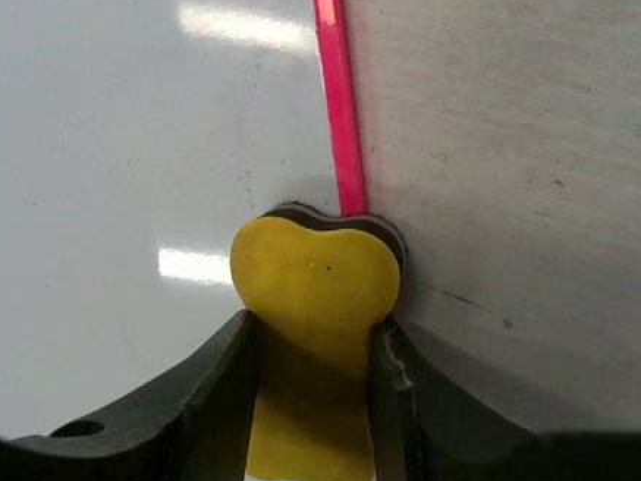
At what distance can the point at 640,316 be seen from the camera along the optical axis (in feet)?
0.378

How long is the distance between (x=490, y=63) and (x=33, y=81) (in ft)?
0.590

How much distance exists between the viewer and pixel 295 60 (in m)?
0.149

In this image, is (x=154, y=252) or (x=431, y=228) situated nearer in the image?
(x=431, y=228)

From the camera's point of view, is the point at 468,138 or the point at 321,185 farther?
the point at 321,185

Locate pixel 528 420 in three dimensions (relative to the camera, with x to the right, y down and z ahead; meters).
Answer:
(0.051, 0.044, 0.136)

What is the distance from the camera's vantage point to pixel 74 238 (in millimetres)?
237

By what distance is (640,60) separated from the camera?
4.09 inches

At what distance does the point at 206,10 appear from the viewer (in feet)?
0.532

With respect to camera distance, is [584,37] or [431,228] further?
[431,228]

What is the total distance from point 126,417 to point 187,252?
0.385ft

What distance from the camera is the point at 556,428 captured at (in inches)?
5.22

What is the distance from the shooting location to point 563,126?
0.115m

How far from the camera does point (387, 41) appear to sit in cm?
13.3

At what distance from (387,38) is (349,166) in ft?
0.103

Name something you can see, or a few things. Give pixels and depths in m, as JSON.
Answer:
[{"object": "yellow bone-shaped eraser", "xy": [313, 318], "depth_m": 0.136}]

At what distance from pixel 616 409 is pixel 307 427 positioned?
7.3 cm

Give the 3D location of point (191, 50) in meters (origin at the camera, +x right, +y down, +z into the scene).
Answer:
(-0.037, -0.055, 0.170)
